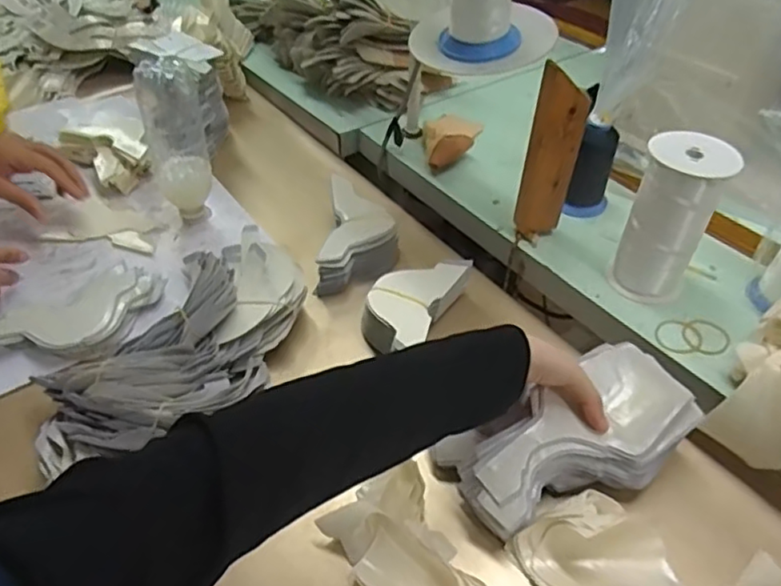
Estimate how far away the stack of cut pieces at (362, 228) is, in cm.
72.5
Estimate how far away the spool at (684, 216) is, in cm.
61.7
